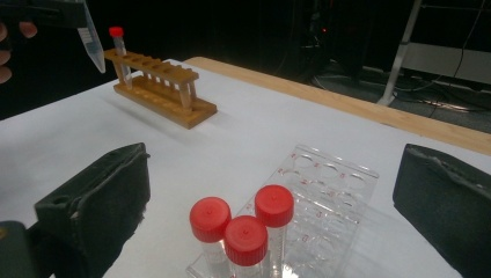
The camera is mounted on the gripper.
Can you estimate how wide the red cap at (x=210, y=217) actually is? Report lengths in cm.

1.9 cm.

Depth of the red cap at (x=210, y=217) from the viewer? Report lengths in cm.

12.4 cm.

